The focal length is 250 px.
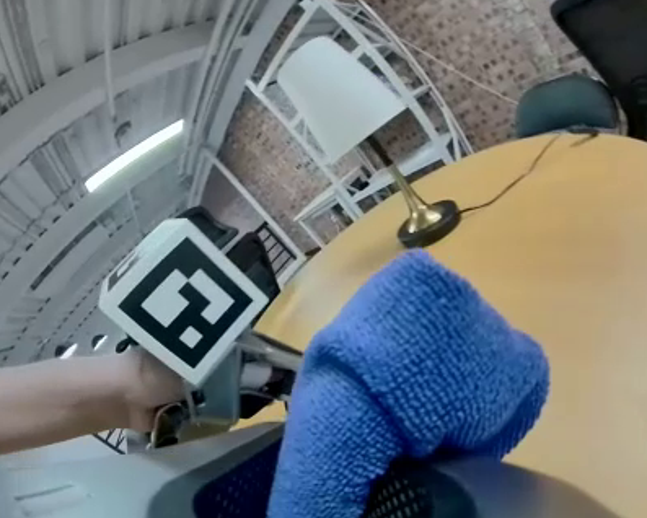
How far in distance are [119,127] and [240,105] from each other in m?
1.616

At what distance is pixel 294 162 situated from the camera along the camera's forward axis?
10.349ft

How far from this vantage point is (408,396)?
58mm

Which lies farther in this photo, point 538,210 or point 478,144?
point 478,144

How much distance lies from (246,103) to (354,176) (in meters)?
1.706

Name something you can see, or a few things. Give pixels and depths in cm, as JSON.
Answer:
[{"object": "blue cloth", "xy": [403, 385], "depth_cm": 5.8}]

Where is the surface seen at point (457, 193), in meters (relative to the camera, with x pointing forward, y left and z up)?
(0.516, -0.296, 0.154)

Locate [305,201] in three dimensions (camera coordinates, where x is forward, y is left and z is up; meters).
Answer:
(3.534, 0.253, 0.831)

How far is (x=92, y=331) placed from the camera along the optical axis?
10.472 feet

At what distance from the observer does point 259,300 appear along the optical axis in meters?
0.134

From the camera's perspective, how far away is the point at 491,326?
6.4 centimetres

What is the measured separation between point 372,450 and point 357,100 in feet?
1.336

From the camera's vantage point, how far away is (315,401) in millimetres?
62

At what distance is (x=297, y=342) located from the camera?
1.527ft

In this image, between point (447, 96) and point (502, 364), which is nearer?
point (502, 364)

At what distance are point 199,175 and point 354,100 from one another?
4.644 m

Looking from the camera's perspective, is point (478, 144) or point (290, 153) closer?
point (478, 144)

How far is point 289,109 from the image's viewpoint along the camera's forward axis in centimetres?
260.4
